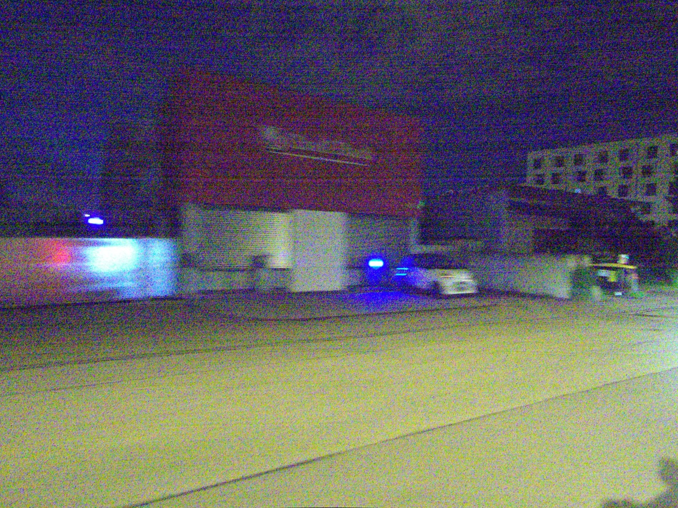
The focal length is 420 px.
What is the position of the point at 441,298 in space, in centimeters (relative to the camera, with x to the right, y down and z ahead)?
(338, 141, 1387)

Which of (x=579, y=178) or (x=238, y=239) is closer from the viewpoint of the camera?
(x=238, y=239)

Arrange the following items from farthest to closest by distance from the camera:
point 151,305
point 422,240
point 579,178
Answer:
point 579,178 > point 422,240 > point 151,305

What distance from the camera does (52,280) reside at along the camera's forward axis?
11.8m

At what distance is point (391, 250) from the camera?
18208mm

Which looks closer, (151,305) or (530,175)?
(151,305)

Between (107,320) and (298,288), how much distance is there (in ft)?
22.9

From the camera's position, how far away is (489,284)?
62.6ft

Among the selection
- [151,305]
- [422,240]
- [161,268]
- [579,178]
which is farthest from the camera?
[579,178]

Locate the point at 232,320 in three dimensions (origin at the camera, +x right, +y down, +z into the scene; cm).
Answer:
(-235, 141, 914)

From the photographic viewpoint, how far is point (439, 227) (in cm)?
2513

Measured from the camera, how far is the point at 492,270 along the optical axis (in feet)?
62.3

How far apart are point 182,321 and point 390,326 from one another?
14.5 ft

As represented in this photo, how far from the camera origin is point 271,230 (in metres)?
15.2

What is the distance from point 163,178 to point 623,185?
249 feet

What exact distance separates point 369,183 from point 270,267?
5314 millimetres

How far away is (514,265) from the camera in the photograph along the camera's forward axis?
1801 cm

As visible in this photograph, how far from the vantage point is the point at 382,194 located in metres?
17.5

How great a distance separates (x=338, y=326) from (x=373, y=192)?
9.72m

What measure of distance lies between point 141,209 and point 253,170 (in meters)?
12.4

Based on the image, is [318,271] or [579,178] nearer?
[318,271]

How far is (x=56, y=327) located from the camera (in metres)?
8.09

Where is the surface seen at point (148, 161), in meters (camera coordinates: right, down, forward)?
(-10.15, -4.75, 22.06)
